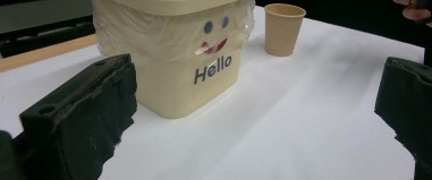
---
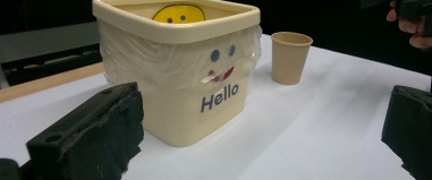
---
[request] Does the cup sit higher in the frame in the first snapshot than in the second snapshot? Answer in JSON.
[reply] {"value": "yes"}
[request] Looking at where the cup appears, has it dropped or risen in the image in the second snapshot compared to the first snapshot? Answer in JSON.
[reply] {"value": "dropped"}
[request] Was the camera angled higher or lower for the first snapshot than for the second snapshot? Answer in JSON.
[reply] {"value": "lower"}
